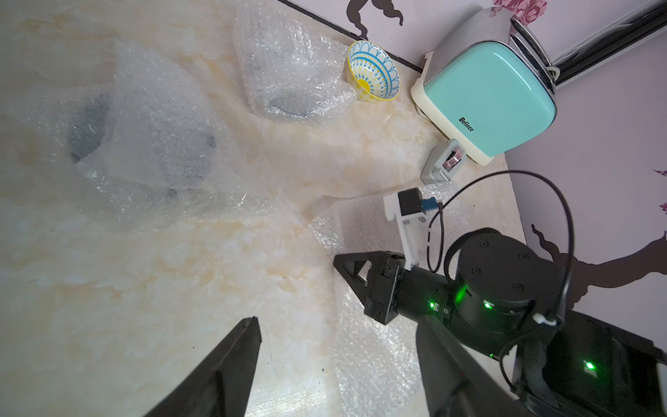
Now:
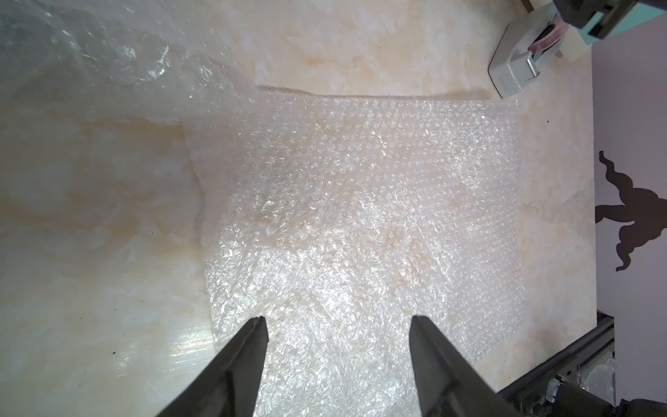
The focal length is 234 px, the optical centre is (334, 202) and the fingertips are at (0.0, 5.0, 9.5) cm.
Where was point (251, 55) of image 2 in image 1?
[275, 184]
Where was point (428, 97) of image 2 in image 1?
[379, 196]
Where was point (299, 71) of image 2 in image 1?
[300, 190]
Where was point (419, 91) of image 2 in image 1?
[372, 193]
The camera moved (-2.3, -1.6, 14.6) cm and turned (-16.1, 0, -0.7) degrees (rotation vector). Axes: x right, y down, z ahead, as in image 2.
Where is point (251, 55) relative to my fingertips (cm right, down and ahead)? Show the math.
Same point in image 1: (275, 184)
Lens distortion: small, but non-square pixels can throw off triangulation
Estimated depth ≈ 17.6 cm
Right of the camera ≈ -6.3 cm
Down from the camera ≈ -10.4 cm
Offset = (right, down, depth) - fingertips = (-6.3, -10.4, 17.6) - (0.0, 5.0, 9.5) = (-6.3, -15.4, 8.1) cm
Between the fingers? no
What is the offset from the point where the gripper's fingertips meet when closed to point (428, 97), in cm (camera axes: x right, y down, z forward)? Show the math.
Same point in image 1: (379, 196)
Lens distortion: small
With the camera's turn undone = (379, 196) rotated by (16.1, 0, 0.7) degrees = (382, 129)
Shift in x = 382 - 428 = -46 px
Pixels from centre = 382 - 334 = 48 px
Depth = (focal length * move right - pixels from centre * move ahead) / shift = (234 * (-2.3) - 48 * 14.6) / (-46) = (-538.2 - 700.8) / (-46) = -1239 / (-46) = 26.9 cm
Right of the camera ≈ 10.9 cm
Down from the camera ≈ -11.4 cm
Offset = (right, down, depth) - fingertips = (10.9, -11.4, 26.9) - (0.0, 5.0, 9.5) = (10.9, -16.4, 17.4) cm
Between the fingers? no
